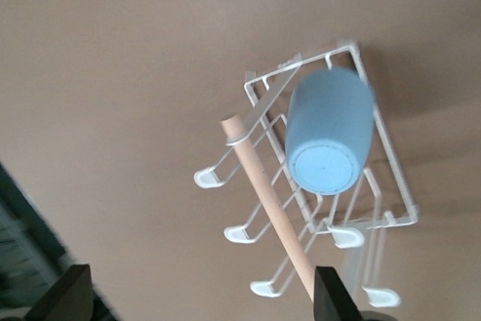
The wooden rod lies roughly 14 centimetres from the fingertips.
